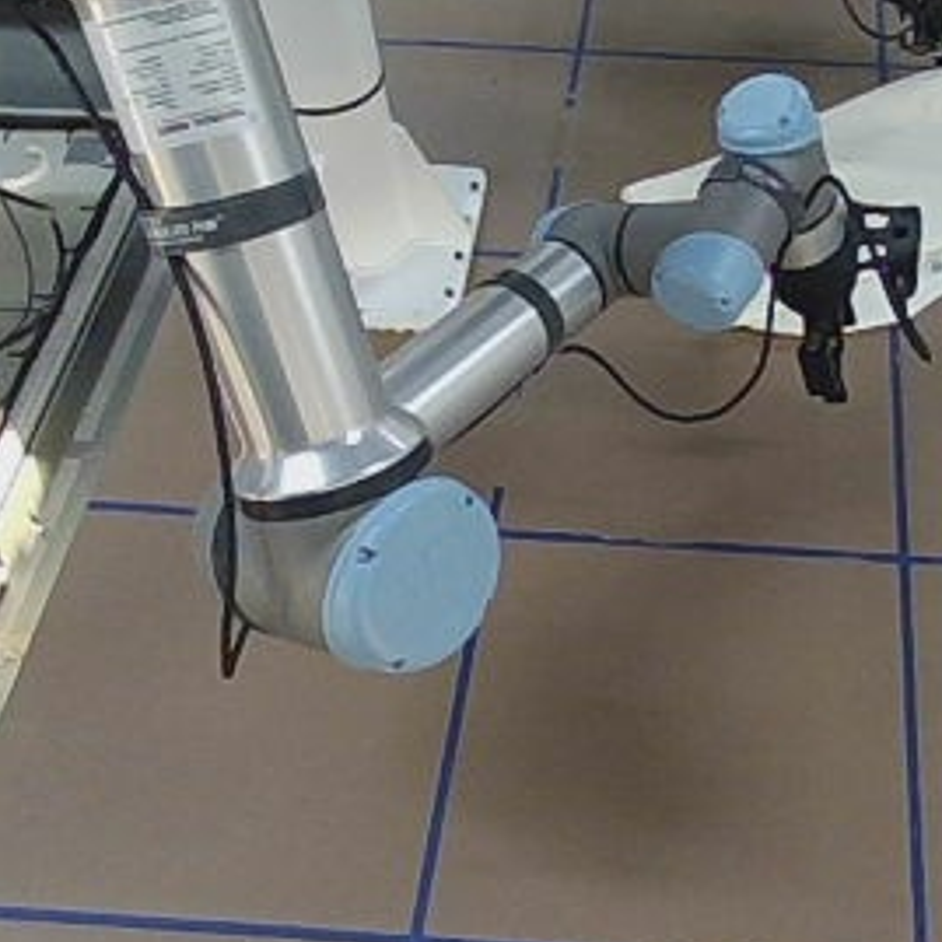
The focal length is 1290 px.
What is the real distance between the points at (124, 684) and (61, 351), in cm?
148.2
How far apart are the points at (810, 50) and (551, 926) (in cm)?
122.4
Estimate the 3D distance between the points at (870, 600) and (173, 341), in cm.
79.6
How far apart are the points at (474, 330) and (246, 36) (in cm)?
34.1
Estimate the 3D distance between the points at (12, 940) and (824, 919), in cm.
64.2
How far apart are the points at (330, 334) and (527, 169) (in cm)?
94.7
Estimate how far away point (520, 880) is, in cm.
105.0
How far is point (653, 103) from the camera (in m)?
1.643
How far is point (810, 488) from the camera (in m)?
1.282
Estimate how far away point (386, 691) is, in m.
1.152
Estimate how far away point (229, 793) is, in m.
1.092
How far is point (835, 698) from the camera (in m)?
1.147
